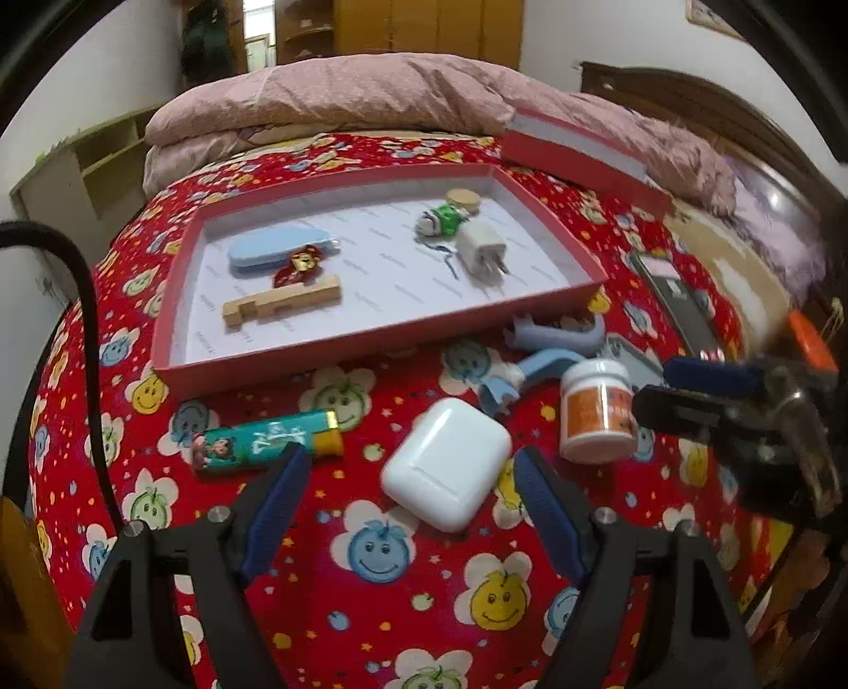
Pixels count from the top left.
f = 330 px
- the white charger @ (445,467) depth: 5 inches.
